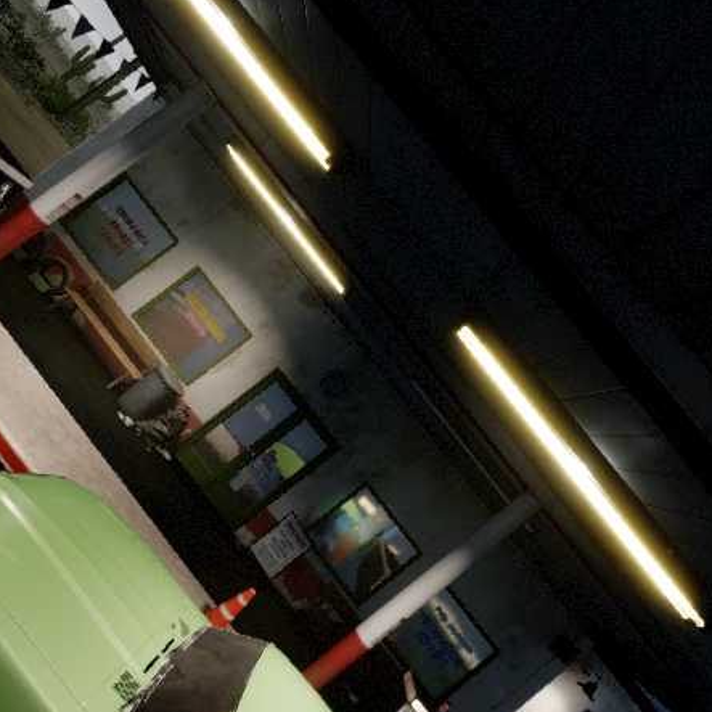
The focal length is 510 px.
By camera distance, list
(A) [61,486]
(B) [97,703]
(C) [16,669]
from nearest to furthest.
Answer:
(C) [16,669] → (B) [97,703] → (A) [61,486]

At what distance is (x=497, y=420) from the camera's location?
18.9 feet

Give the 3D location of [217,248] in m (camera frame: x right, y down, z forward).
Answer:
(-2.63, -2.01, 10.19)

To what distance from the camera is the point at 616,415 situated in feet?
10.3

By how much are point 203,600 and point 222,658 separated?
2.93 m

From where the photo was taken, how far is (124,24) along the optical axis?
8897mm

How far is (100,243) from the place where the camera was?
33.7 ft

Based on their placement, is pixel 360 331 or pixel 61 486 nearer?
pixel 61 486

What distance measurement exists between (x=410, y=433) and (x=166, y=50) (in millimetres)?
7447

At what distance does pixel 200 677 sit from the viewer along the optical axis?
10.4 feet

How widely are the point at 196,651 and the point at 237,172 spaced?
8.74 meters

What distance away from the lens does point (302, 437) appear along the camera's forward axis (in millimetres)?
9709

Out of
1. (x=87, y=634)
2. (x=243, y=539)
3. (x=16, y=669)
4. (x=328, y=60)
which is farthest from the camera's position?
(x=243, y=539)

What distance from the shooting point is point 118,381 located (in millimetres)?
9186

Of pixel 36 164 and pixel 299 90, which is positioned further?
pixel 36 164

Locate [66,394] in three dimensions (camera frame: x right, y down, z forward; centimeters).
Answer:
(-416, 59, 754)

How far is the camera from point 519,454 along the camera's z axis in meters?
5.71

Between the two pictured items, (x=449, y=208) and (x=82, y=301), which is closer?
(x=449, y=208)

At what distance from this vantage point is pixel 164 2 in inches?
259

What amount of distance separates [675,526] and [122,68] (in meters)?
10.5

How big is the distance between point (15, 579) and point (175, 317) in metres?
7.63

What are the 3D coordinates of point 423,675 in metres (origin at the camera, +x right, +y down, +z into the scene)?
(1.26, 5.94, 8.97)

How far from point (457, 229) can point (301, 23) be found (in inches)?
65.1
